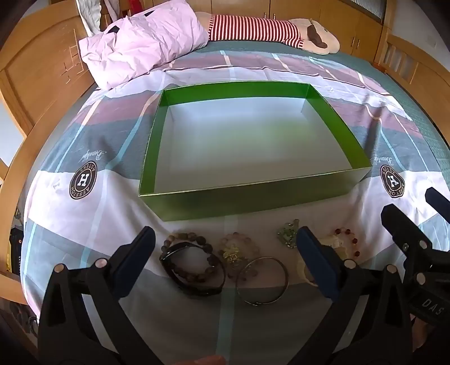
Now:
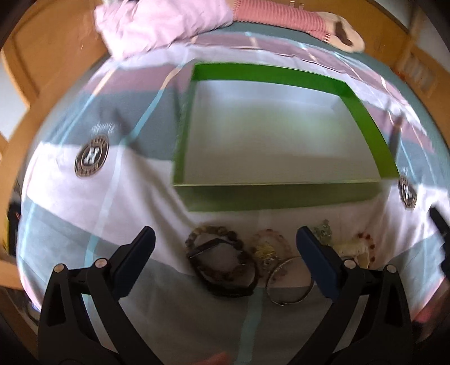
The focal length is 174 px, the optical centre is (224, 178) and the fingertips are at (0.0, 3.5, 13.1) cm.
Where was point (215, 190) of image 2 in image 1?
[182, 198]
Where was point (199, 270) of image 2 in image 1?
[173, 272]
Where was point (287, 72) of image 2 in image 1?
[256, 84]
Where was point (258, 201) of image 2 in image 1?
[225, 206]
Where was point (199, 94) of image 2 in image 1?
[172, 117]
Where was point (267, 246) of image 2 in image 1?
[233, 247]
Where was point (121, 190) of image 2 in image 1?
[108, 208]
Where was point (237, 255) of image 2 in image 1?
[207, 258]
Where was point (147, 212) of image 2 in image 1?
[129, 225]
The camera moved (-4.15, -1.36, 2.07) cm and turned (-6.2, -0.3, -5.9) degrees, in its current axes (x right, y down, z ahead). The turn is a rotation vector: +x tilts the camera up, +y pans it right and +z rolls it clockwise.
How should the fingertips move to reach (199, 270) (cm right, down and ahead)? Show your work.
Same point in image 1: (173, 272)
Lens distortion: too large to triangulate
Depth ~ 16.5 cm
Right of the camera ~ -2.7 cm
Down from the camera ~ 9.8 cm
From the fingertips = (right, down, depth) - fingertips = (-2.7, 9.8, 16.5) - (0.0, 3.5, 13.1) = (-2.7, 6.3, 3.4) cm
Between the fingers? no
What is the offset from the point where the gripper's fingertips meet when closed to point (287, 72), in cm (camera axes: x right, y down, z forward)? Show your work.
Same point in image 1: (256, 84)
Lens distortion: too large to triangulate
Depth ~ 23.2 cm
Right of the camera ~ 10.3 cm
Down from the camera ~ -17.5 cm
From the fingertips = (right, down, depth) - fingertips = (10.3, -17.5, 23.2) - (0.0, 3.5, 13.1) = (10.3, -21.0, 10.1) cm
Between the fingers? no
